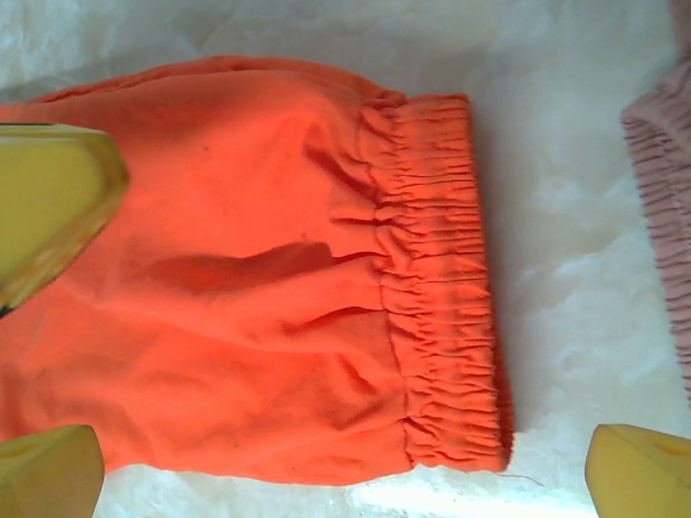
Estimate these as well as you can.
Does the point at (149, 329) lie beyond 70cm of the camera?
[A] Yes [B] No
B
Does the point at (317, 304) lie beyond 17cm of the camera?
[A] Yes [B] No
A
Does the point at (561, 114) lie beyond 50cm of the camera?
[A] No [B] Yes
A
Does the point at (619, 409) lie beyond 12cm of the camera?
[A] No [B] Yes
B
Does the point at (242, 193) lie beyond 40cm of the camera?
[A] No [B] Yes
A
